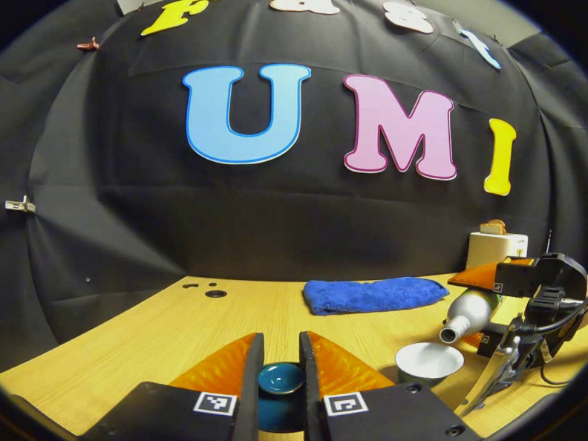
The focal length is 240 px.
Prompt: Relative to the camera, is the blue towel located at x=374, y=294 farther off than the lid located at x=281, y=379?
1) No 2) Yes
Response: 2

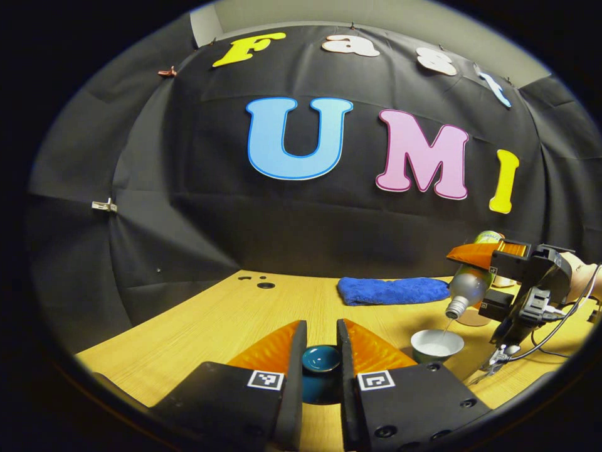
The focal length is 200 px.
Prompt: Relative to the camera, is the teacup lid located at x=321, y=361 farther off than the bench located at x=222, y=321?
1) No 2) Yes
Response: 1

